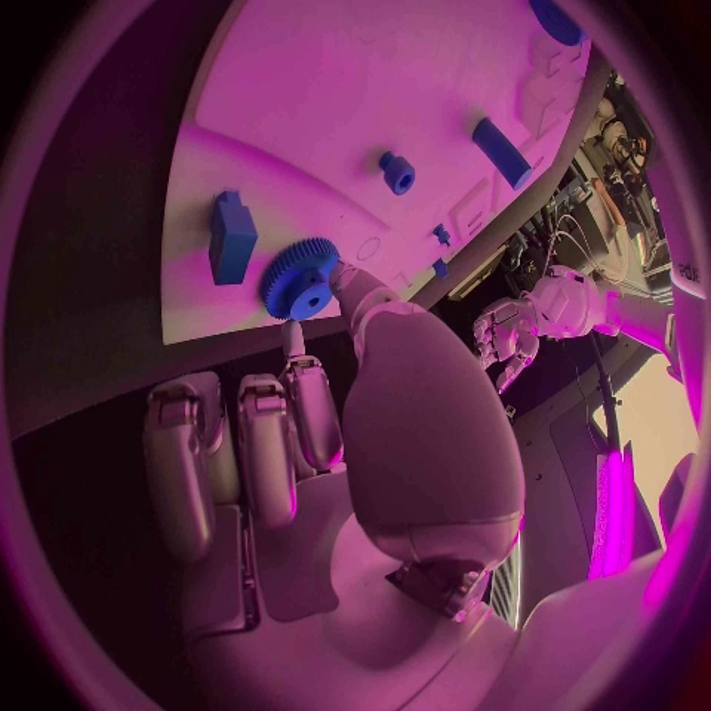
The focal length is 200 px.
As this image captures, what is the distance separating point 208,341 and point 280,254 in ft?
0.295

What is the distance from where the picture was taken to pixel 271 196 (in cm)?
7.8

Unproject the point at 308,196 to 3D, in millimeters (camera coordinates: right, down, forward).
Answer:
(-21, -66, 89)

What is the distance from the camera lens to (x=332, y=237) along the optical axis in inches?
4.99

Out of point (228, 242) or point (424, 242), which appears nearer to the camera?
point (228, 242)

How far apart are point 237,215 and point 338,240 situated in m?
0.083

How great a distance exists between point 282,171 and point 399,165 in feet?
0.170

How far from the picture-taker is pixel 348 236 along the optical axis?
0.135m

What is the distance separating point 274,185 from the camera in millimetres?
74

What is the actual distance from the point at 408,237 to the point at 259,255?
5.69 inches

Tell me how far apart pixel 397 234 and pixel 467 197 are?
0.091m

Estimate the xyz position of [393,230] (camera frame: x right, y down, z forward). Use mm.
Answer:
(37, -86, 157)

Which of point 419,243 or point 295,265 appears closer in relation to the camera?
point 295,265

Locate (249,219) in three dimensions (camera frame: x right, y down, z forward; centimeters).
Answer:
(-3.8, -4.1, 6.3)

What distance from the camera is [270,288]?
11.6 centimetres

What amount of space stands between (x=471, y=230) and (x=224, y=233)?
0.307 metres

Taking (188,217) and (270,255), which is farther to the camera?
(270,255)

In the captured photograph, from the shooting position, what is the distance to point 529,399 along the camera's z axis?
1.974m

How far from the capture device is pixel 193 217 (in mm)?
61

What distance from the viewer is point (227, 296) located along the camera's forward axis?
115 millimetres

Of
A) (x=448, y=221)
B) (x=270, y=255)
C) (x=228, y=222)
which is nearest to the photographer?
(x=228, y=222)

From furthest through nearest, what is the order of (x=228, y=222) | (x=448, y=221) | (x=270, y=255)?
(x=448, y=221) → (x=270, y=255) → (x=228, y=222)

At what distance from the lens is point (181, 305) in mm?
93
